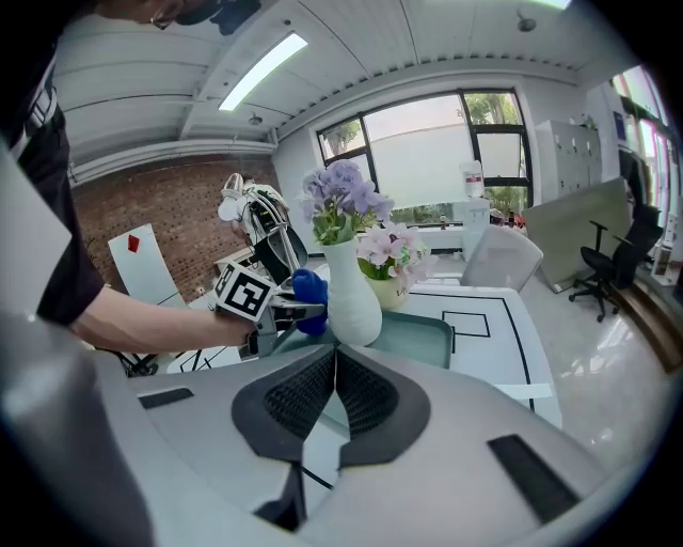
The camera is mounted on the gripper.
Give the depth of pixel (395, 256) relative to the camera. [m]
0.308m from the camera.

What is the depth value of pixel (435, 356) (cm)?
Its depth is about 23.7cm.

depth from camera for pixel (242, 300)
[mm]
About 216mm from the camera.

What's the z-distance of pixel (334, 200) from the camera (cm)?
It's 19.3cm away.

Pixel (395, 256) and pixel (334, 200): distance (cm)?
It's about 17.4cm.

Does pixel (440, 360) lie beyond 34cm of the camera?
No.

